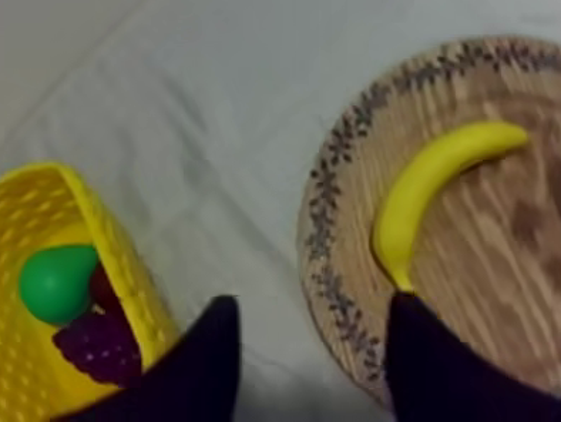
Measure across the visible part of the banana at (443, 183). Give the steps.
Real size ≈ 14.6 cm
Endpoints: (380, 266), (491, 121)
Size in pixels = sqrt((491 - 380)^2 + (266 - 121)^2) = 183 px
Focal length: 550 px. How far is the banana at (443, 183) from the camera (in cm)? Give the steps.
Distance = focal length * real size / size in pixels = 550 * 14.6 / 183 = 43.9 cm
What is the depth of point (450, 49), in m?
0.468
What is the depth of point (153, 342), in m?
0.334
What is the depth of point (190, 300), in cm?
46.5
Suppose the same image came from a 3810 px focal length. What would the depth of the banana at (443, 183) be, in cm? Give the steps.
Distance = focal length * real size / size in pixels = 3810 * 14.6 / 183 = 304.0 cm
